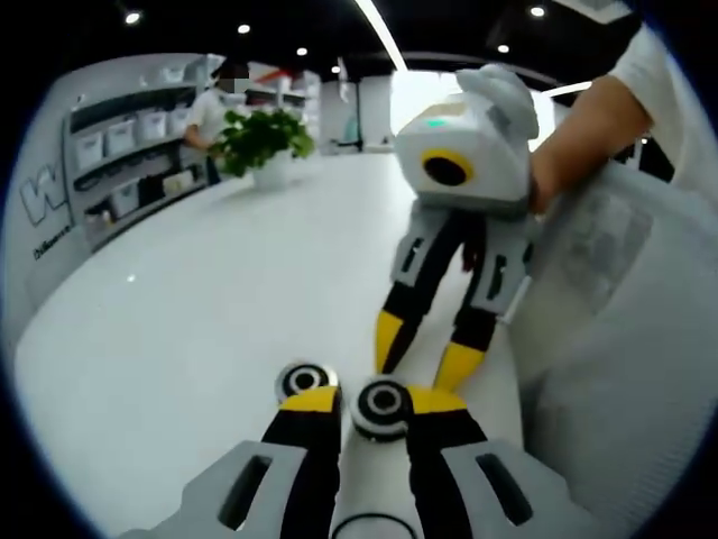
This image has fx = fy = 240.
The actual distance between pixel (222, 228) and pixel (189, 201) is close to 61.3cm.
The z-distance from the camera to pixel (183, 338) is 18.2cm.
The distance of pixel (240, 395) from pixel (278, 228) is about 32.5cm.
